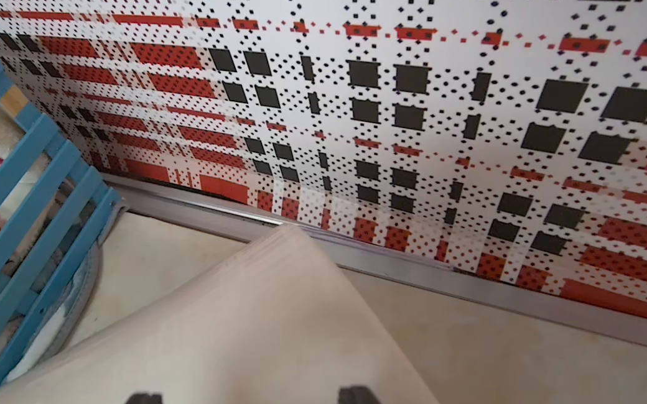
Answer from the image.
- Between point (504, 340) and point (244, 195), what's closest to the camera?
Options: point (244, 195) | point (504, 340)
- point (504, 340)
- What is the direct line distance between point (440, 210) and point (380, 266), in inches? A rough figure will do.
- 3 in
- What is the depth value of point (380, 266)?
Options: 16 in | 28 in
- 16 in
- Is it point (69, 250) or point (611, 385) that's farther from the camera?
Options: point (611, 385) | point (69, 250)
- point (69, 250)
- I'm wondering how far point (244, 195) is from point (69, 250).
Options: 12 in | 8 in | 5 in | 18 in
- 8 in
